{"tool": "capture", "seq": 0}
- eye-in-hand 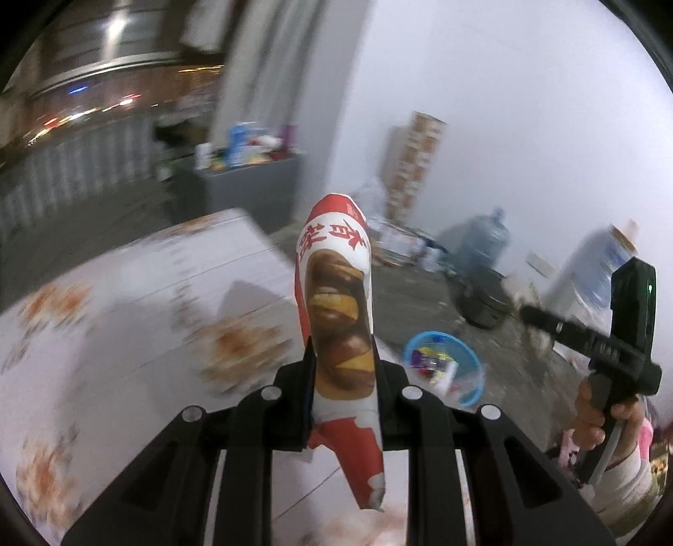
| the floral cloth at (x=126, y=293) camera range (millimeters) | 268 |
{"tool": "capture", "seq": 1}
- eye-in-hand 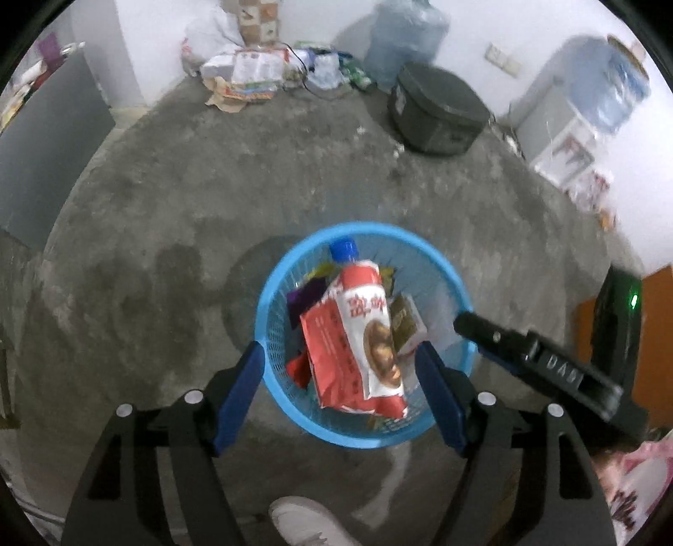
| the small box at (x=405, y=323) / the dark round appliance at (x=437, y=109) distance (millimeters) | 514 |
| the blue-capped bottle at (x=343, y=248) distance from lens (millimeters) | 290 |
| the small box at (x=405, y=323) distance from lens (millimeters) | 324 |
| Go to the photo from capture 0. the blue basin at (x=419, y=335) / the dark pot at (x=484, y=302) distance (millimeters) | 539 |
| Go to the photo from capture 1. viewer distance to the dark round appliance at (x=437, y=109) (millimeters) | 480 |
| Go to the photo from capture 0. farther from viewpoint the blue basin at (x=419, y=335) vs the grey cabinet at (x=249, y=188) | grey cabinet |
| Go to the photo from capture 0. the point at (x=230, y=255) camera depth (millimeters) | 375 |
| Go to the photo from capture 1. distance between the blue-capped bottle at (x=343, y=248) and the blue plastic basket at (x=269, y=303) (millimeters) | 103 |
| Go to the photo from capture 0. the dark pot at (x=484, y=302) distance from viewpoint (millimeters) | 1030 |
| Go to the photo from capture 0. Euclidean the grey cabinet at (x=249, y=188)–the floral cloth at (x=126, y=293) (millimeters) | 852 |
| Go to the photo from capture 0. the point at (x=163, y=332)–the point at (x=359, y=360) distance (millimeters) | 270 |
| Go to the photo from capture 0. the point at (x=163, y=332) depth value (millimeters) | 250 |
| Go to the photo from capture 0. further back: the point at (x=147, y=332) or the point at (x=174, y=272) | point at (x=174, y=272) |
